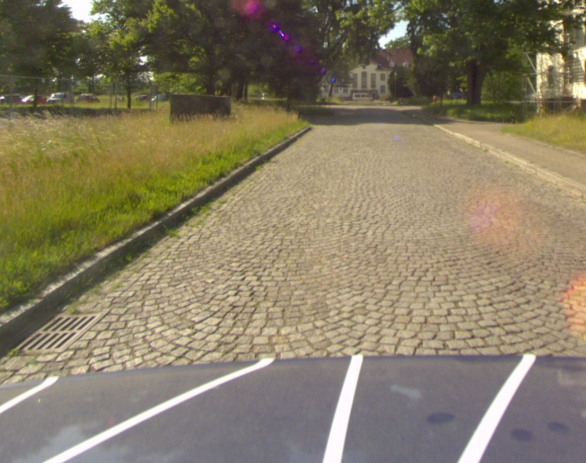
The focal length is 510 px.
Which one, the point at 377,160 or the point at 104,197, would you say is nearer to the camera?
the point at 104,197

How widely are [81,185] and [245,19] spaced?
1157 inches

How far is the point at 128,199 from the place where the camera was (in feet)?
23.3

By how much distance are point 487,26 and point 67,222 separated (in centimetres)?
2465

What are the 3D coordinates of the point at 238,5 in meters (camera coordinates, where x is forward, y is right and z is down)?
(31.38, -3.61, -14.49)

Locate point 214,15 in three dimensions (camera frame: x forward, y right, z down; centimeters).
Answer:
(3164, -508, -1385)

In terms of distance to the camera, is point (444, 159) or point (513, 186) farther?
point (444, 159)

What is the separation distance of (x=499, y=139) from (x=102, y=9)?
104ft

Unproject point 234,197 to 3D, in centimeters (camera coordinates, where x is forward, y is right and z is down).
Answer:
(910, -96, -62)

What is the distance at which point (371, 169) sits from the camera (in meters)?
10.8

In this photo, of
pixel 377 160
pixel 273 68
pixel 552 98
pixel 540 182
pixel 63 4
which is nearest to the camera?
pixel 540 182

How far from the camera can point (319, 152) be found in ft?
47.8

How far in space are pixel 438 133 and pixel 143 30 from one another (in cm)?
2180

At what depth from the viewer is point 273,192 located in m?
9.33

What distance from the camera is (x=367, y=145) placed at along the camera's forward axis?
15.7 metres

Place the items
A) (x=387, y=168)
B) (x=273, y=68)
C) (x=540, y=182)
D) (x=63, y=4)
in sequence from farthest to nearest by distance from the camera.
(x=63, y=4)
(x=273, y=68)
(x=387, y=168)
(x=540, y=182)

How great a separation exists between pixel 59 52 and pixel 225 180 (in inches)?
1352

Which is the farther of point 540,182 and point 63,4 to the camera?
point 63,4

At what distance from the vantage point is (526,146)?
14053mm

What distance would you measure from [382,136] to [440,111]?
58.8 ft

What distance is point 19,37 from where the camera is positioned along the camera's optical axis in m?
36.6

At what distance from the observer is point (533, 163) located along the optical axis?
11.2m

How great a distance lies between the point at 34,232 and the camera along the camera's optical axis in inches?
217
